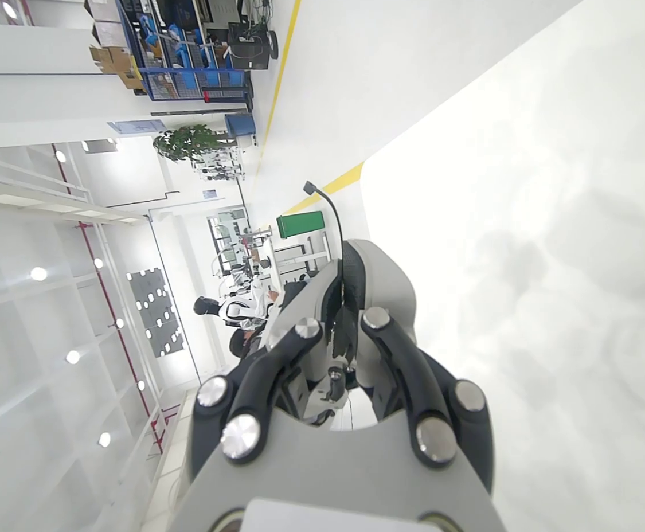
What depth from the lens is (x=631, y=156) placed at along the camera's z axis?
0.459 ft

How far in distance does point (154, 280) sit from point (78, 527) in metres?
4.18

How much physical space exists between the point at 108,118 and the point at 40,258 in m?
2.78

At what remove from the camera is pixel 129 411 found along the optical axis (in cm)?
603.6

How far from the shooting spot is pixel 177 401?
6.61m

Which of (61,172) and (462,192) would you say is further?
(61,172)

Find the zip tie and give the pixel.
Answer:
(338, 219)

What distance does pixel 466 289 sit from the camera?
295 millimetres

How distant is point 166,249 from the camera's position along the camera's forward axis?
20.369 feet

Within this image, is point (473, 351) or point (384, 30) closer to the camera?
point (473, 351)

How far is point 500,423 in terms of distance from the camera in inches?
11.81

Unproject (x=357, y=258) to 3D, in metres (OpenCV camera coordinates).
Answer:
(0.016, -0.004, 0.113)

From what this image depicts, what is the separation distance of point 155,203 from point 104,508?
5.69 m

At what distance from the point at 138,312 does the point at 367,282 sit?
7.63 m

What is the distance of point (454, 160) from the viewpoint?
259 mm

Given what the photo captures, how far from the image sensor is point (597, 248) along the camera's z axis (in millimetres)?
168

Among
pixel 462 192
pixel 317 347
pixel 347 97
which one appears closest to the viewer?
pixel 317 347

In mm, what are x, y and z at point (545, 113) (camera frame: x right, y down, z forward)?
(166, -114, 174)
